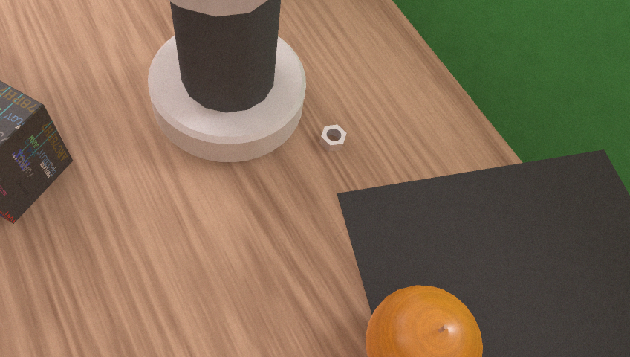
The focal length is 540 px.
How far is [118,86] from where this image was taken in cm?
45.8

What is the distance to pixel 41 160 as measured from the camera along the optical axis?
38.1 cm

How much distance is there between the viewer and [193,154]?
16.85 inches

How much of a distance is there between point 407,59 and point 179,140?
0.231 m

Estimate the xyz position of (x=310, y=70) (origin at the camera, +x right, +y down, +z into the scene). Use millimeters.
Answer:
(-4, -99, 492)

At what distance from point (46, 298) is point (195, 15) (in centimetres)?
21.5

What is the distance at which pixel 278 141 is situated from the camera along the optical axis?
43.5cm

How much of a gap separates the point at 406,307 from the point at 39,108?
0.269m

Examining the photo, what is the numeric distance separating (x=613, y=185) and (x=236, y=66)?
339 millimetres

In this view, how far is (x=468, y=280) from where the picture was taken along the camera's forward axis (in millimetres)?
410

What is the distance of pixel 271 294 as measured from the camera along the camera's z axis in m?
0.387

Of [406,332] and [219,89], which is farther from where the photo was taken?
[219,89]

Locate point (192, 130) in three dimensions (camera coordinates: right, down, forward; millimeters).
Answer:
(-92, -36, 405)

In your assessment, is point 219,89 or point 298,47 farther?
point 298,47

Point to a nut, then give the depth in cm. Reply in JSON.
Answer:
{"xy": [335, 132], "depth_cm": 45.6}

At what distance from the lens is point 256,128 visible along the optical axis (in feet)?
1.353

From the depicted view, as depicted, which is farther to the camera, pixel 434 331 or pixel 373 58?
pixel 373 58

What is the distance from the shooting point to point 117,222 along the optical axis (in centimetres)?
39.9
